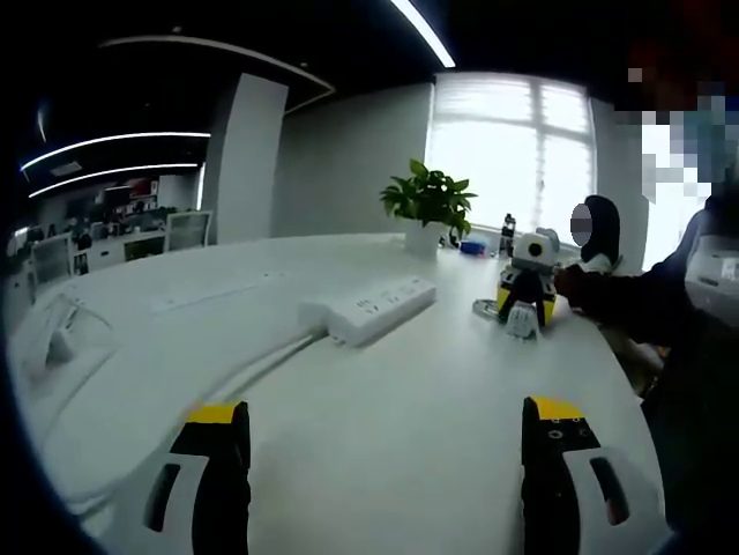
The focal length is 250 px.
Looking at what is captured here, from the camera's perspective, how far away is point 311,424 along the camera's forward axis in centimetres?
13.7

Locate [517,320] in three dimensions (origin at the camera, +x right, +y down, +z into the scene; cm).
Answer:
(18.2, 4.0, 28.4)

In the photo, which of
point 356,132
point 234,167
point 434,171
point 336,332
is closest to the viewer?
point 336,332

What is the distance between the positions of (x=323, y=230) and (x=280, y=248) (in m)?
2.38

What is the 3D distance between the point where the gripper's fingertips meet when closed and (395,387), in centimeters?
6.8

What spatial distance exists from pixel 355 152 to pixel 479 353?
293.0 cm

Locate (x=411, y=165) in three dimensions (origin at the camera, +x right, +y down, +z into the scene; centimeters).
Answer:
(13.1, -51.3, 91.3)

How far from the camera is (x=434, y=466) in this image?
0.374ft

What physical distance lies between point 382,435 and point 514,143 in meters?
2.61

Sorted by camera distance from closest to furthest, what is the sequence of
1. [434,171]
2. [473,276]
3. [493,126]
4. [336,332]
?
[336,332]
[473,276]
[434,171]
[493,126]

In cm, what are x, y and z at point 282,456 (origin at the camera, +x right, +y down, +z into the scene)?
(-5.6, 9.5, 10.8)

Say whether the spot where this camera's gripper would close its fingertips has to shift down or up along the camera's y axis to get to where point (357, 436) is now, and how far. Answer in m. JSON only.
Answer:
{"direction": "down", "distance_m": 0.041}

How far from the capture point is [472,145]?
203.6 centimetres

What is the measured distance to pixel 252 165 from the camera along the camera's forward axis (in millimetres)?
2396

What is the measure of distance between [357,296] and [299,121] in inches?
150.41

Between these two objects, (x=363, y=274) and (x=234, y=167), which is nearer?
(x=363, y=274)

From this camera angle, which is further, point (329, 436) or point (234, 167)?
point (234, 167)

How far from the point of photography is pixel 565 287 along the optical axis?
381 millimetres

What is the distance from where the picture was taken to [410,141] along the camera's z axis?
2.26 metres

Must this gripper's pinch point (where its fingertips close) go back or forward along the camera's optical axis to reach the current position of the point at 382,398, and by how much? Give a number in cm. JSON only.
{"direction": "forward", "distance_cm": 4.7}

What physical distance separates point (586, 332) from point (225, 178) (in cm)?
309.8

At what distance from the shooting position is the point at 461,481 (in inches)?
4.03

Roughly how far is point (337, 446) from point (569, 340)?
0.35m

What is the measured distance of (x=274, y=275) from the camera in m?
0.44

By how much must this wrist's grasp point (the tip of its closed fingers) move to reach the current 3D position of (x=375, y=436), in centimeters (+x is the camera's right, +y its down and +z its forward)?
(0.0, 4.2, 1.1)

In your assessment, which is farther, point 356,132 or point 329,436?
point 356,132

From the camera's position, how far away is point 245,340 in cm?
21.9
